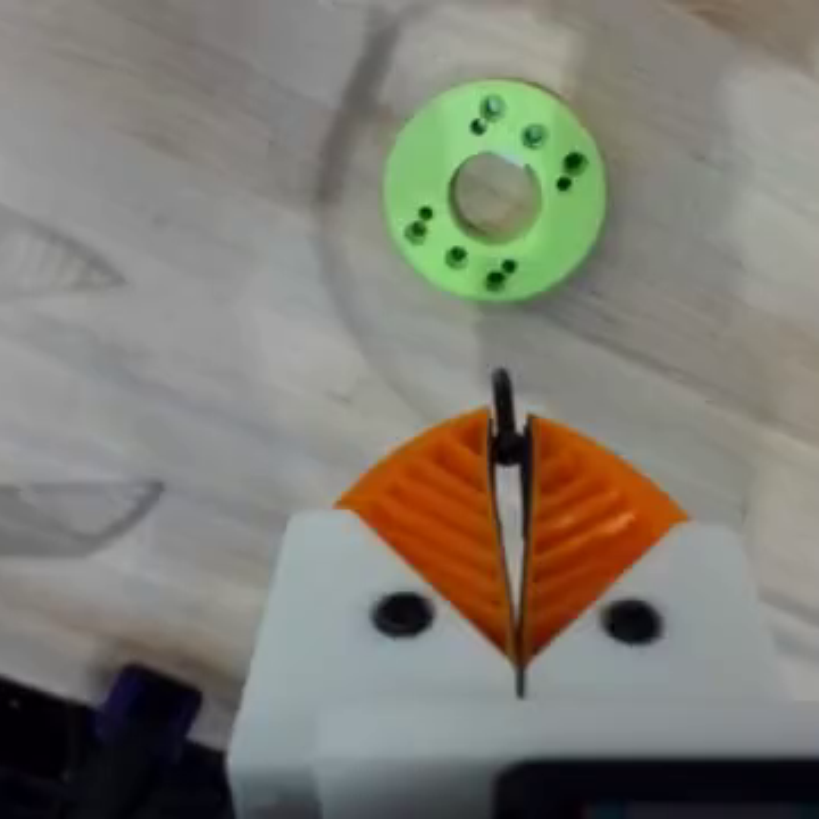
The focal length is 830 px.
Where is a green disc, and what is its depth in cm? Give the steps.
Position in the image: (499, 117)
Edge pixels: (385, 191), (606, 191)
Apparent size = 606 - 385 = 221 px
Real size ≈ 8.7 cm
Distance = focal length · real size / apparent size = 830 · 8.7 / 221 = 32.7 cm
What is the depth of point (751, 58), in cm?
32.8
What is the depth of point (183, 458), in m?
0.40
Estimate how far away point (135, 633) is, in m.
0.45
